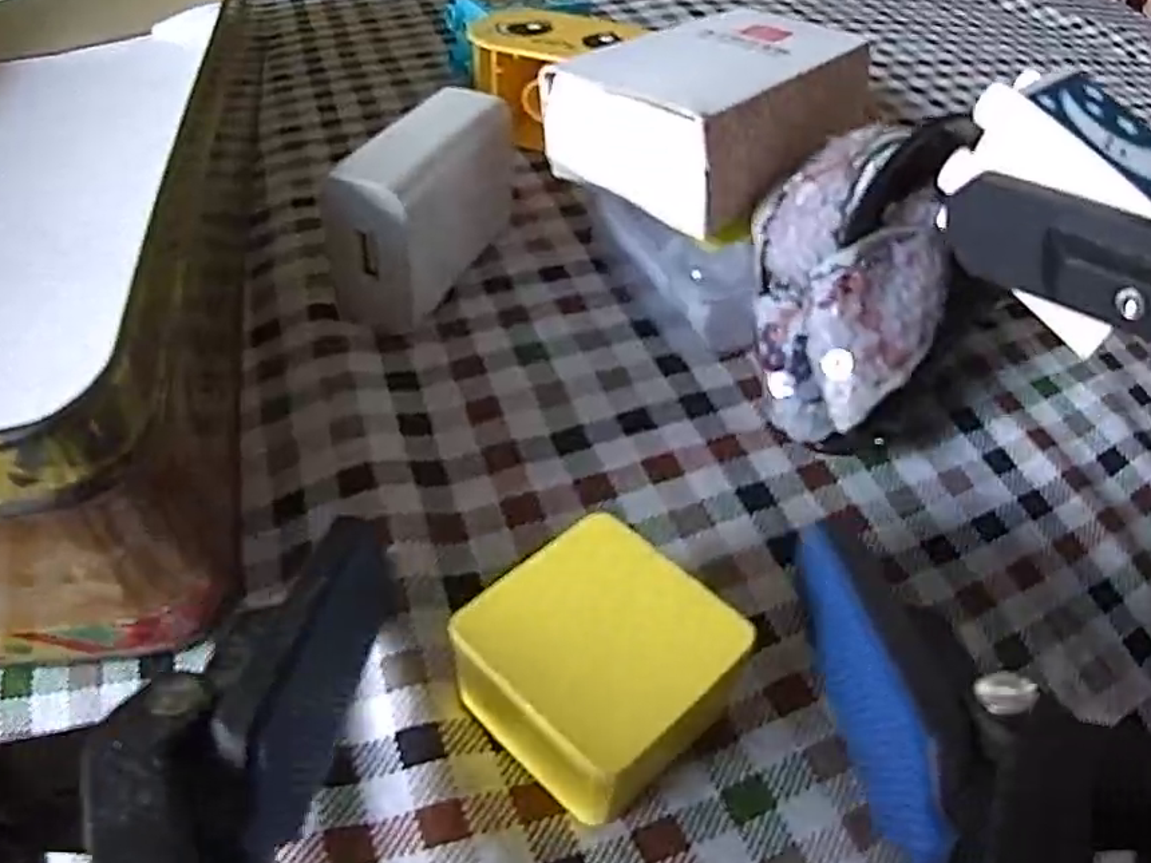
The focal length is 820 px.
If the white carton @ (x=720, y=121) were slid to the sequinned pouch, which way would it move in the image, down or up? Answer in JSON.
Answer: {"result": "down"}
left or right: which way should the sequinned pouch move to be centred horizontally in the shot? Answer in JSON.
Answer: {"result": "left"}
In this image, would the white carton @ (x=720, y=121) be right or left of the white charger? Answer in JSON.
Answer: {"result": "right"}
On the screen, to get to the sequinned pouch, which vertical direction does the yellow block @ (x=600, y=642) need to take? Answer in JSON.
Answer: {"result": "up"}
